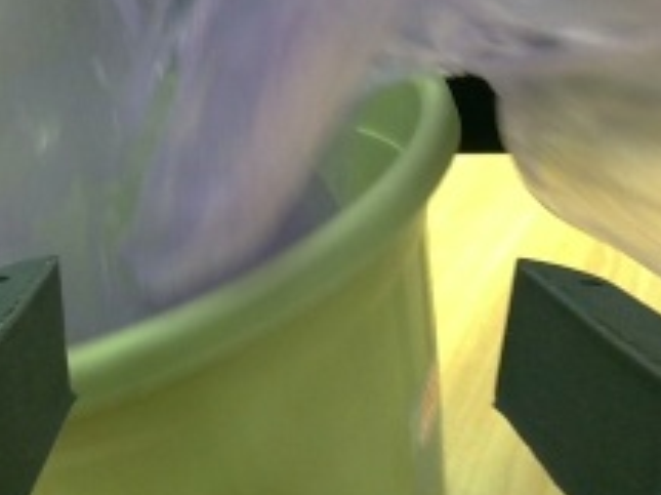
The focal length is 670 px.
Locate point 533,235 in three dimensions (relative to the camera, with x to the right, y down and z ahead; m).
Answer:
(0.137, -0.007, 0.485)

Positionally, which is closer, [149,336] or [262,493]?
[149,336]

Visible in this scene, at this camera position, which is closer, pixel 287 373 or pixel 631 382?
pixel 631 382

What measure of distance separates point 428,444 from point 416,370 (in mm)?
37

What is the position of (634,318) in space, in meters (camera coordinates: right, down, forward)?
(0.038, 0.009, 0.091)

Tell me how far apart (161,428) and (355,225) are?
66mm

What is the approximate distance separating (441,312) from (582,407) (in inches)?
13.70

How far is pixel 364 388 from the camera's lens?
189 mm

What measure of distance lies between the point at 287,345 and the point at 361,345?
27mm

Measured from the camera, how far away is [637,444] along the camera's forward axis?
0.263 feet

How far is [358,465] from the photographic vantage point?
198 millimetres

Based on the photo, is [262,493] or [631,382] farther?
[262,493]

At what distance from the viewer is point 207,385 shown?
0.153m

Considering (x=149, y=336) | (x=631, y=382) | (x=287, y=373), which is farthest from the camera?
(x=287, y=373)

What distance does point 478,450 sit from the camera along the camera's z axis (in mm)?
333

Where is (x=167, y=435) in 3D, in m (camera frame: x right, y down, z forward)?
(-0.039, 0.045, 0.154)

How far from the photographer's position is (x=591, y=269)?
438 mm

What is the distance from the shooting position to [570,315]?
93 millimetres

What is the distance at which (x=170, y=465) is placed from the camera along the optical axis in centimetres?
16.0

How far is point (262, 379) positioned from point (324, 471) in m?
0.045

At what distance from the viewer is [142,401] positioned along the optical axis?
0.482 feet

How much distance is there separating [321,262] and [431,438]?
113 millimetres

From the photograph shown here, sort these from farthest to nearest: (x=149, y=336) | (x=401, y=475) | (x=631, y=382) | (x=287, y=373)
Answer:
(x=401, y=475)
(x=287, y=373)
(x=149, y=336)
(x=631, y=382)
